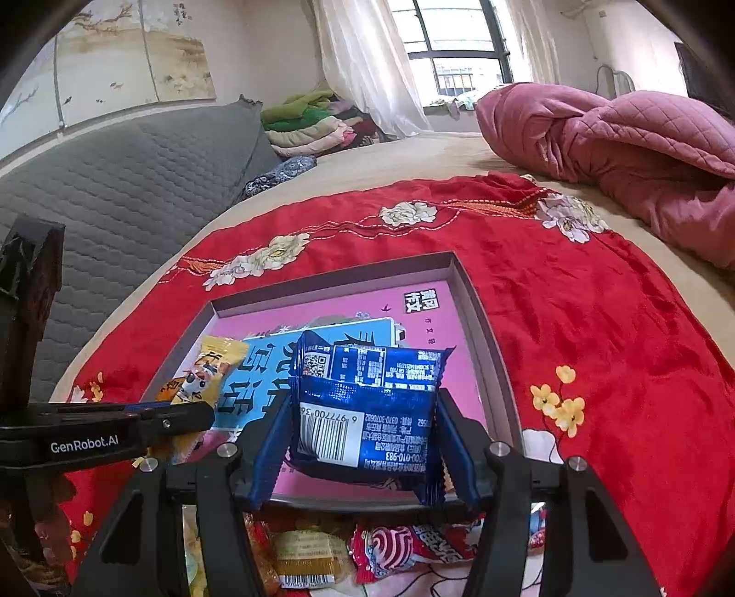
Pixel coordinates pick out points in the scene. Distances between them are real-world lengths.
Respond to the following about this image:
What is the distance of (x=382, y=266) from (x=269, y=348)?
139mm

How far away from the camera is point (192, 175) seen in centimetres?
85.2

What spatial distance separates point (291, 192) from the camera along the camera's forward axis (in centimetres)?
85.4

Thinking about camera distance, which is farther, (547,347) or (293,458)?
(547,347)

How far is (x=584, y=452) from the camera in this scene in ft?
0.380

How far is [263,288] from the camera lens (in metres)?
0.309

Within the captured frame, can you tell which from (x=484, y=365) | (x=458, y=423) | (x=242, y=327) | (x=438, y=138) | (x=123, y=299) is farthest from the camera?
(x=438, y=138)

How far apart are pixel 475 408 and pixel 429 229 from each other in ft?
0.935

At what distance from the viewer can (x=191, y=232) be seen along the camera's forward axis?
84.0cm

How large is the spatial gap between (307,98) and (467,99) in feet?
5.395

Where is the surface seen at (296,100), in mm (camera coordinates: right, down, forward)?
(-449, -1470, 1411)

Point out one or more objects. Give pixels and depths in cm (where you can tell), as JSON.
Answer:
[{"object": "grey padded headboard", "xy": [129, 183]}, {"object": "red flowered cloth", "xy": [597, 330], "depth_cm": 17.4}, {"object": "blue snack packet", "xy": [367, 395], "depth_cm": 10.3}, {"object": "pink quilt", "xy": [620, 147]}]

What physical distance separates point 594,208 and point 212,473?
61.9cm

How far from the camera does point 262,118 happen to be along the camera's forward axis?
4.673 feet

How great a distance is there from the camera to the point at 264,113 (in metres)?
1.408

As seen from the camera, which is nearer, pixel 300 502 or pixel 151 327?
pixel 300 502

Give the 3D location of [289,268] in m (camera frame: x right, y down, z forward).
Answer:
(-0.106, -0.074, 0.386)

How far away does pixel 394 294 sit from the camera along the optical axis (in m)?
0.281
